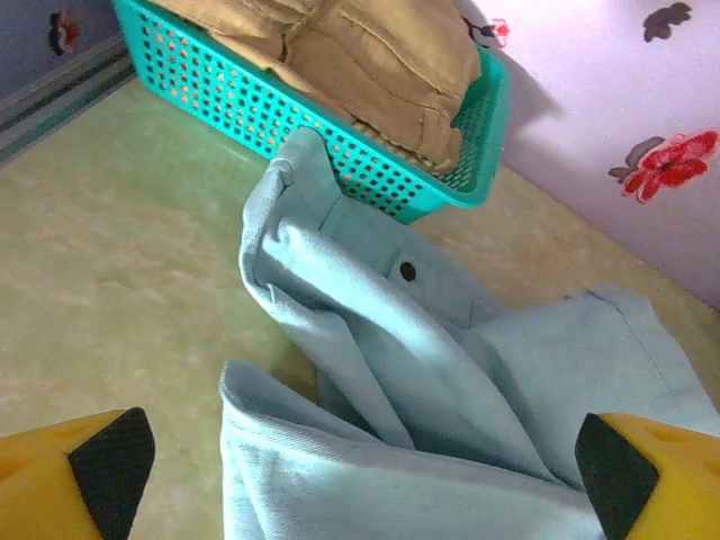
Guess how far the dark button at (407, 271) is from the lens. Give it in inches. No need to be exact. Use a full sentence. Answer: Seen from the camera, the dark button at (407, 271) lies at a depth of 16 inches.
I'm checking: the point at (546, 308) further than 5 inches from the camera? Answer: Yes.
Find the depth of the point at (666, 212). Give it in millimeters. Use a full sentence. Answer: The estimated depth of the point at (666, 212) from the camera is 590 millimeters.
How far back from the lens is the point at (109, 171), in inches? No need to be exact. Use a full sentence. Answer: Seen from the camera, the point at (109, 171) lies at a depth of 14 inches.
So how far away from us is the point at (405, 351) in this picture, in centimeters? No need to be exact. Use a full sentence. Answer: In this image, the depth of the point at (405, 351) is roughly 32 centimeters.
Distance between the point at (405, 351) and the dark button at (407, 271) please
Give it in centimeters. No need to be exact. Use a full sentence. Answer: Taking depth into account, the point at (405, 351) and the dark button at (407, 271) are 11 centimeters apart.
